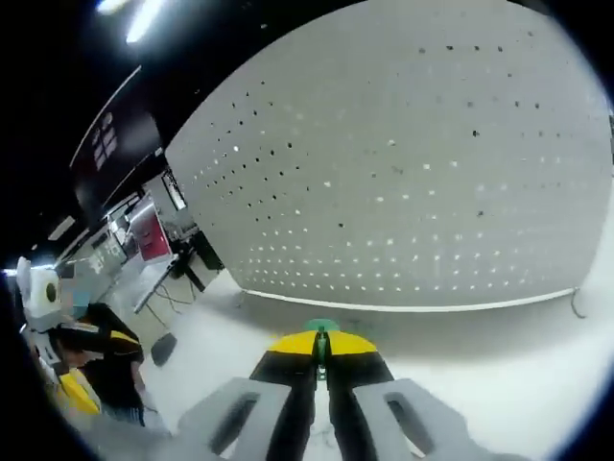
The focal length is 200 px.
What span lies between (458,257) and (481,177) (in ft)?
0.313

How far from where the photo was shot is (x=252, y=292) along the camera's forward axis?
45.3 centimetres

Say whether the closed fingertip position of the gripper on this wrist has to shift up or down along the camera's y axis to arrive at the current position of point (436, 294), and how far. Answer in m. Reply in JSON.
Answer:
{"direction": "down", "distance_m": 0.022}

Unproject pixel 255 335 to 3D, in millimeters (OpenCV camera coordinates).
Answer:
(-118, 183, 330)

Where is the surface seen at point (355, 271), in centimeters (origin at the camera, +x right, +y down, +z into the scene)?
(4.8, 4.7, 26.5)

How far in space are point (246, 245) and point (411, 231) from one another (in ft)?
0.871

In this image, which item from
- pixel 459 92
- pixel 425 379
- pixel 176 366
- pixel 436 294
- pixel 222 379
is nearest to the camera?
pixel 459 92

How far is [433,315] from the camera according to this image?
0.795ft

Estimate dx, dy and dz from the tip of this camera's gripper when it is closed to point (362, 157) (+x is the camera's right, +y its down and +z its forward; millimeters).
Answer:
(28, -129, 49)

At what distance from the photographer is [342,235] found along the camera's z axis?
0.240m

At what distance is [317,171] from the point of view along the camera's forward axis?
0.204m

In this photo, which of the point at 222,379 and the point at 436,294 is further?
the point at 222,379

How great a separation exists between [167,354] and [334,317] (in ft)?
1.383

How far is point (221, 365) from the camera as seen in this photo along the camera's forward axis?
28.2cm

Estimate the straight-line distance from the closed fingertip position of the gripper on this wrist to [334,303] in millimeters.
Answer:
220

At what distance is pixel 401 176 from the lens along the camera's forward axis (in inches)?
6.74

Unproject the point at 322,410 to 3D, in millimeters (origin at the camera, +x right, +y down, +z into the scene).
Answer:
(4, 212, 180)

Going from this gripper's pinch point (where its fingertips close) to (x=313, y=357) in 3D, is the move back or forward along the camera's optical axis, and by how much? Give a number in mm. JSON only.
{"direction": "back", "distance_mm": 48}

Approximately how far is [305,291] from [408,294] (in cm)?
17.2

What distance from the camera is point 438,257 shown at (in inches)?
7.89

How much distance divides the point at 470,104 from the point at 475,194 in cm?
8.3

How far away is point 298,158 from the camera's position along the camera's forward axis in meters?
0.204

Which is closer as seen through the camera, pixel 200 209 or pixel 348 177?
pixel 348 177

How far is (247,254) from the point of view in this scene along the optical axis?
1.165 feet

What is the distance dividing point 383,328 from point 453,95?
0.292 m

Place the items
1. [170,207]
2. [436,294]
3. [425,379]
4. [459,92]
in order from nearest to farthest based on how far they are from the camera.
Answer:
[459,92] → [425,379] → [436,294] → [170,207]
